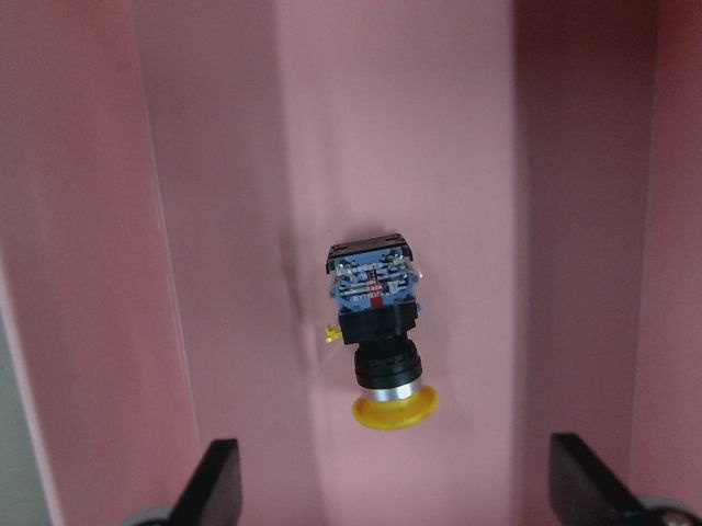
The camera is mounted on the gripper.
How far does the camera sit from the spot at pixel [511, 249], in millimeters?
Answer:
around 234 mm
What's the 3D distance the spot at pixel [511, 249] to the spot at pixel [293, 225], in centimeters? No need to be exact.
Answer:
around 10 cm
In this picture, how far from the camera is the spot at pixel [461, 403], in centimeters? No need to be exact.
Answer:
around 25 cm
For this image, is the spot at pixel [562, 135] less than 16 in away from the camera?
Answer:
yes
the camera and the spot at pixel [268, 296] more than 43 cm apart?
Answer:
no
